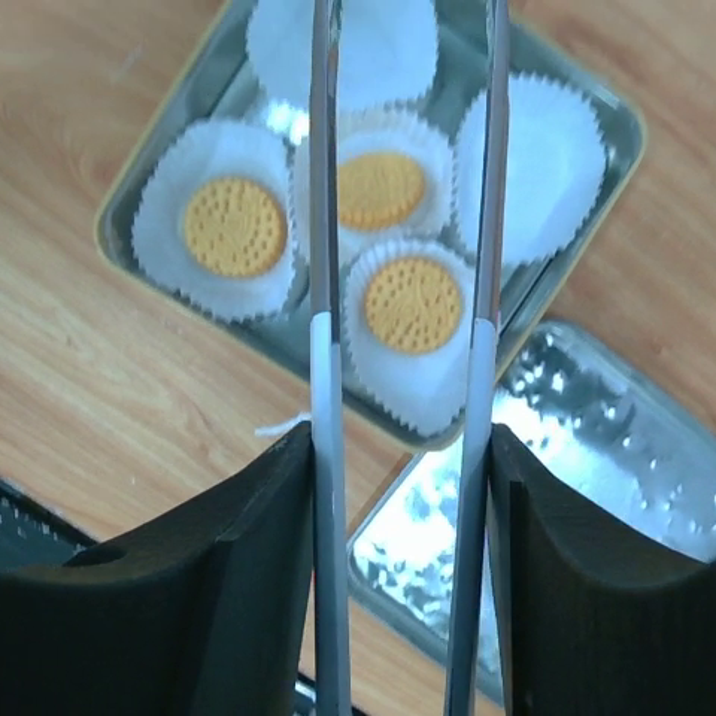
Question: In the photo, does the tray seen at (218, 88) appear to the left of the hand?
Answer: Yep.

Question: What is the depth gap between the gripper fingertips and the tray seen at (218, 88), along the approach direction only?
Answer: 207 mm.

